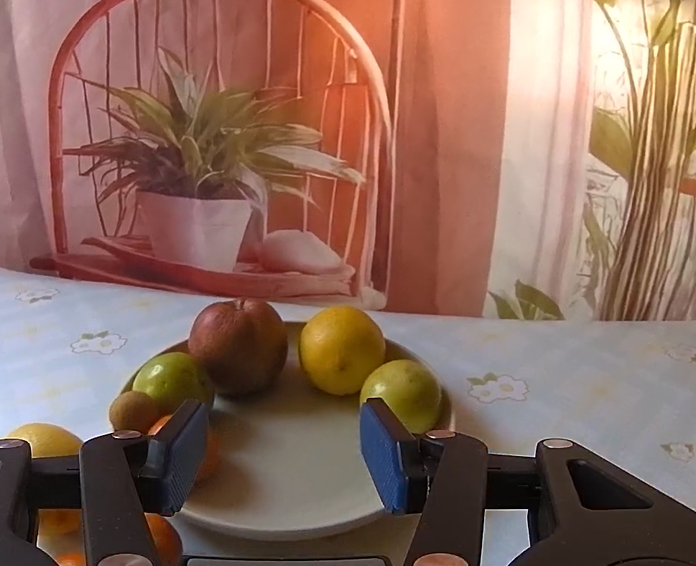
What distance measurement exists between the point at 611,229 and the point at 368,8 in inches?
13.13

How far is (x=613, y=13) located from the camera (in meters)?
0.438

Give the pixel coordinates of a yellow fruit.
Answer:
[44,439]

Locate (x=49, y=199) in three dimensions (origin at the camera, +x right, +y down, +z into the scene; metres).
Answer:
(-0.375, -0.107, 0.603)

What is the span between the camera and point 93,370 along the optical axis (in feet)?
1.191

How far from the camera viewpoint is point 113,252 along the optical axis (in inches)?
24.33

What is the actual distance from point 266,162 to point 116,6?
243 mm

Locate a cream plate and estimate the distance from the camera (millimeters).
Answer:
(279, 472), 279 millimeters

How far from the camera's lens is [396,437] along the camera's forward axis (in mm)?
106

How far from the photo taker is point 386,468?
10.7 cm

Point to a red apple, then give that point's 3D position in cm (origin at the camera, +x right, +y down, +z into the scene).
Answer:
(238, 347), at (-6.5, 3.8, 31.7)

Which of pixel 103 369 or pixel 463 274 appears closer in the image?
pixel 103 369

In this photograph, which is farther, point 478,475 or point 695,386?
point 695,386

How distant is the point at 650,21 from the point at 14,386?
2.139 ft

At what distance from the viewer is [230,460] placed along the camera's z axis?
0.930 feet

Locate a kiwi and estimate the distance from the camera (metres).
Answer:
[133,409], 0.263 metres

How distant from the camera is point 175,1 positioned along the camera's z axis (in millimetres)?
481

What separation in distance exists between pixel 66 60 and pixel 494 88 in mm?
469

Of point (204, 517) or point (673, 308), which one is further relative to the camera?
point (673, 308)

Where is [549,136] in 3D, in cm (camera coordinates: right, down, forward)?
(20.4, -14.5, 50.0)

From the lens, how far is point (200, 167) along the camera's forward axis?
55.2 cm
